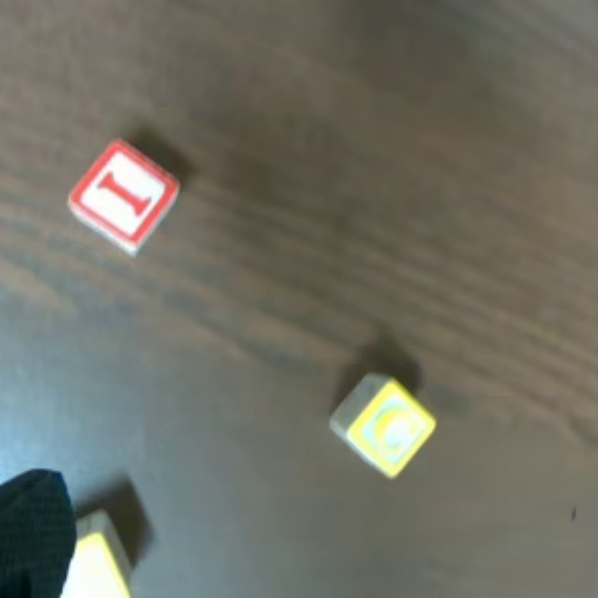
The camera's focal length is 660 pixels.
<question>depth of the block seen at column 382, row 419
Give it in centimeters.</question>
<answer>Roughly 27 centimeters.</answer>
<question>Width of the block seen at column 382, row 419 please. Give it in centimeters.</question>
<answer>Somewhere near 4 centimeters.</answer>
